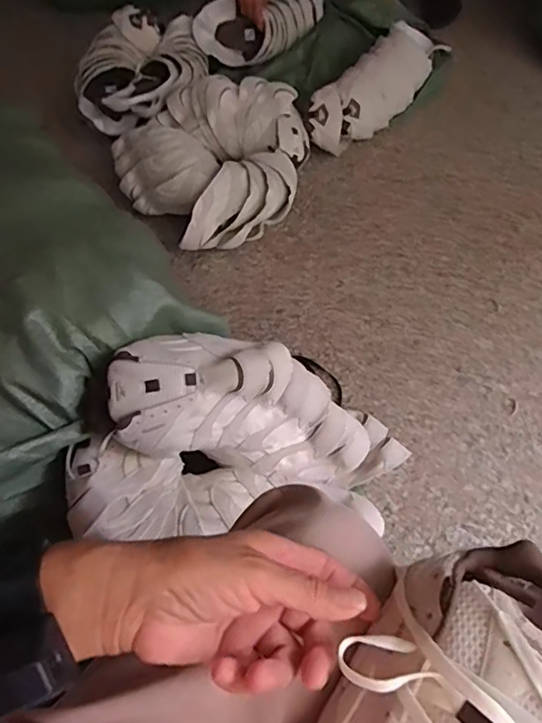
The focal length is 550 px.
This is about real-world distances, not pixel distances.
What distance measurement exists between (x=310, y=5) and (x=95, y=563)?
5.212 ft

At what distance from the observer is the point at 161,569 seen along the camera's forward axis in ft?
0.900

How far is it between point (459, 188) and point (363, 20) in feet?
2.042

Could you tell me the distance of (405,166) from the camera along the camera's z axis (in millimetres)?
1219

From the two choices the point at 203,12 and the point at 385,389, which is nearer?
the point at 385,389

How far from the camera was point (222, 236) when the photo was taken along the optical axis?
1.078 meters

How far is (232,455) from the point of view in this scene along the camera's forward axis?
759 mm

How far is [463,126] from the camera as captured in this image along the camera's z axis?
1248 millimetres

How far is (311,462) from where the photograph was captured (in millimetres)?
795

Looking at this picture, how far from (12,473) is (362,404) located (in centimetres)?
52.1

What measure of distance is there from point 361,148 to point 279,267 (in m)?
0.397

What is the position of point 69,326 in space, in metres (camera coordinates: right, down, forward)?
(-0.253, -0.044, 0.694)

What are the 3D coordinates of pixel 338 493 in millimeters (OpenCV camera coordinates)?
(94, 182, 767)

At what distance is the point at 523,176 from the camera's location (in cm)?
117.3

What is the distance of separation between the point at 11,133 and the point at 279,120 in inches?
20.28

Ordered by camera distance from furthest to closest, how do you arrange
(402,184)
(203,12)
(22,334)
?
1. (203,12)
2. (402,184)
3. (22,334)

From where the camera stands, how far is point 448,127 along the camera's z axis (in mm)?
1250

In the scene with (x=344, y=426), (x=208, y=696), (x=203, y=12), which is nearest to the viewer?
(x=208, y=696)

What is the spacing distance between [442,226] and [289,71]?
0.612m

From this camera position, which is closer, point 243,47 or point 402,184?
point 402,184

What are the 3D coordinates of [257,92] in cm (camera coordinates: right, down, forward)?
(-2.9, -56.8, 116.8)

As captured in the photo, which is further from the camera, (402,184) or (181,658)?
(402,184)

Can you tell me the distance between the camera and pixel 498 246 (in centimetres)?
107.4
